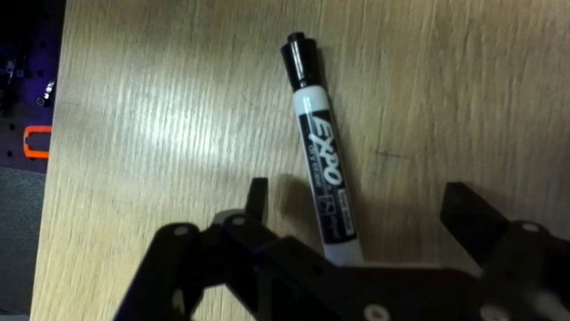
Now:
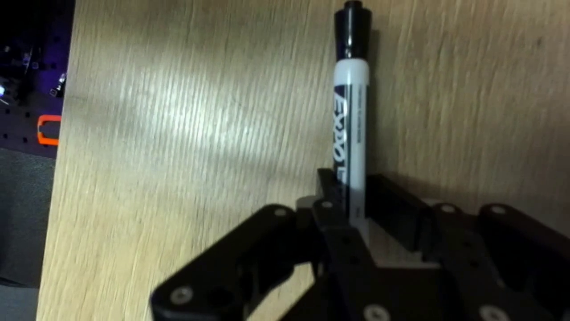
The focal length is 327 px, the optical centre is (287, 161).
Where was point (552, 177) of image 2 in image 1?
out of view
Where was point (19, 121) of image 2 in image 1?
[3, 134]
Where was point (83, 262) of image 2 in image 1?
[79, 284]
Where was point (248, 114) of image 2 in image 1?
[260, 114]
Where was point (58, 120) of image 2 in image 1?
[46, 130]
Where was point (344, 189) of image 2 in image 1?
moved
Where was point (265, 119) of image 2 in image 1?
[279, 118]
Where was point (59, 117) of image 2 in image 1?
[48, 127]
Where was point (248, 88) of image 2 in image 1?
[259, 86]
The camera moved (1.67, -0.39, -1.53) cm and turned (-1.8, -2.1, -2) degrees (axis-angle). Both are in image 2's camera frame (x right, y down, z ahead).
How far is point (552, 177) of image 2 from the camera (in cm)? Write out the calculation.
Match in image 1: out of view, so can't triangulate
Estimated depth: about 16.3 cm
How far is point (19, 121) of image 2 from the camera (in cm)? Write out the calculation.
Match in image 1: (3, 134)
Lens distortion: small
With the camera's turn undone = (3, 134) rotated by (1.8, 2.1, 2) degrees = (24, 115)
Parallax in y = 115 - 121 = -6 px, too small to triangulate
Estimated depth: about 35.5 cm
